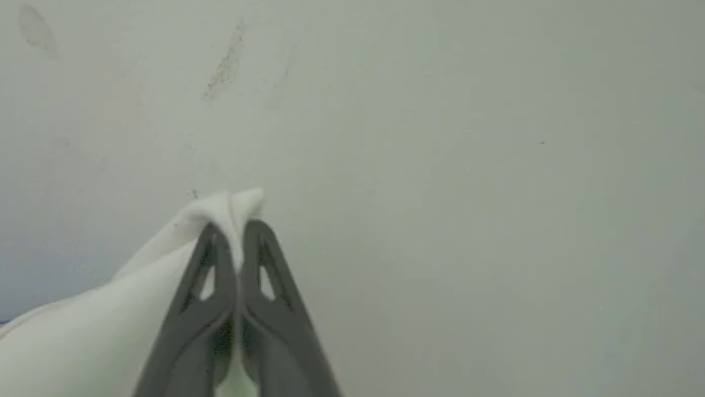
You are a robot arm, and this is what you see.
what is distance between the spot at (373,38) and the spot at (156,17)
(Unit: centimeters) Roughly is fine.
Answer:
7
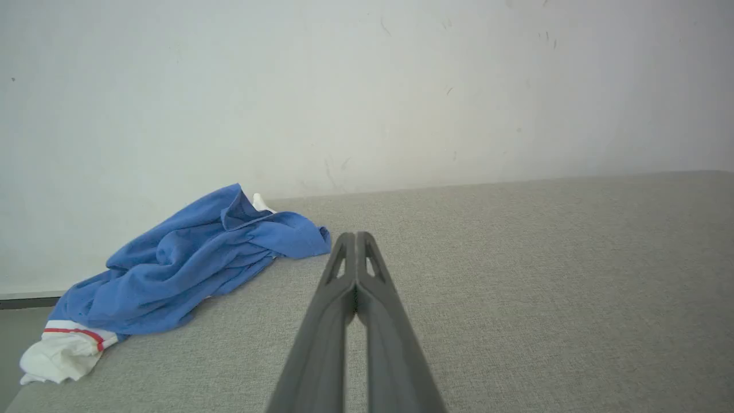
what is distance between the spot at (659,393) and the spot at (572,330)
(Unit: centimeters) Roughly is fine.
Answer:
6
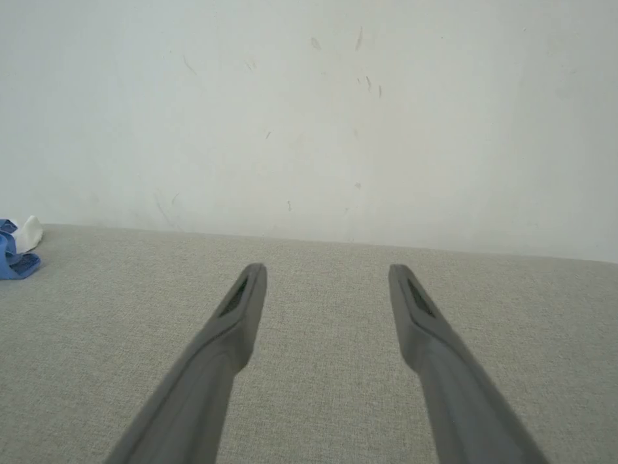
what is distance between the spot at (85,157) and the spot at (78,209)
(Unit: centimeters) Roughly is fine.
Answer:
13
